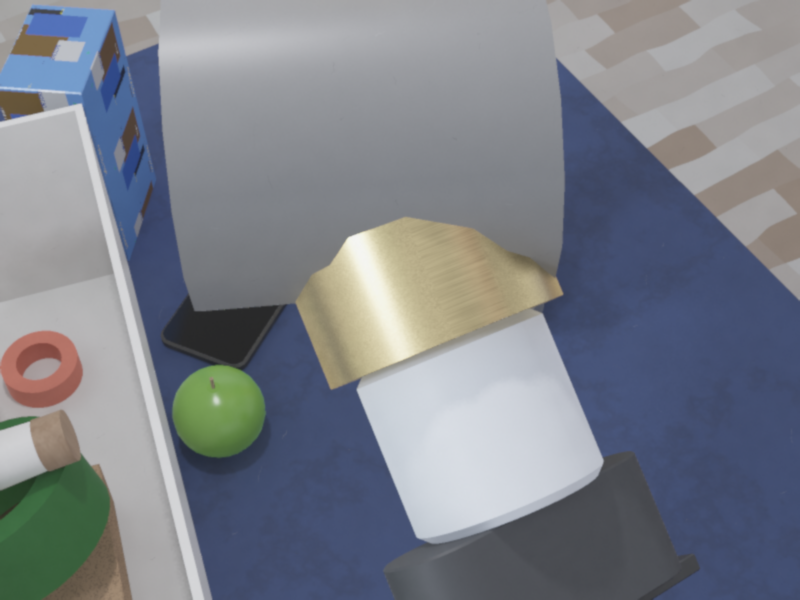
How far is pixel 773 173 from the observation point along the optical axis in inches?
80.66

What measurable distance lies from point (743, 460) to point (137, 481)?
0.407 metres

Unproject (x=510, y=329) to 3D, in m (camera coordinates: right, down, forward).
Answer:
(0.033, 0.009, 0.395)

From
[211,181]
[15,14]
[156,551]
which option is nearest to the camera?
[211,181]

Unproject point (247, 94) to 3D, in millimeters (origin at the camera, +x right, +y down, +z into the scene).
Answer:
(-43, -57, 373)

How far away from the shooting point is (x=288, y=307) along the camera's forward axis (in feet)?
3.250

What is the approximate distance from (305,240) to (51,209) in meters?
0.599

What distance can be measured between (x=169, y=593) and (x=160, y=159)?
0.388m

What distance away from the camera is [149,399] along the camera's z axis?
29.02 inches

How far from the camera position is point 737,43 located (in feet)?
7.328

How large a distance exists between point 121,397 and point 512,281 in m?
0.600

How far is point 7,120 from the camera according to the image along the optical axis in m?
0.915

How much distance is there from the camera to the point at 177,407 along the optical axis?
34.79 inches

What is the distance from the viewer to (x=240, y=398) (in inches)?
34.58

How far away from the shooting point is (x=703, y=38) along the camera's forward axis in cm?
224.3

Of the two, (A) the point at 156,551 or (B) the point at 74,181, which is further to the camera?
(B) the point at 74,181

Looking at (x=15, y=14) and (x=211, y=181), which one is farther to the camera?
(x=15, y=14)

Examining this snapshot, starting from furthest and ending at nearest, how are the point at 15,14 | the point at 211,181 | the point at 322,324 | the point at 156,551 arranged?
the point at 15,14, the point at 156,551, the point at 322,324, the point at 211,181

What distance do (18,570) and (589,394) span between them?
0.406 metres

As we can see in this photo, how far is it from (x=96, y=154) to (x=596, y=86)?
4.519 feet

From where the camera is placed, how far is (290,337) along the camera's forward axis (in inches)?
38.32

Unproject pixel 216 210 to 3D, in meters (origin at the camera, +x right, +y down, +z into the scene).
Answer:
(-0.052, -0.025, 0.376)

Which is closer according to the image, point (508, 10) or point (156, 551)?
point (508, 10)
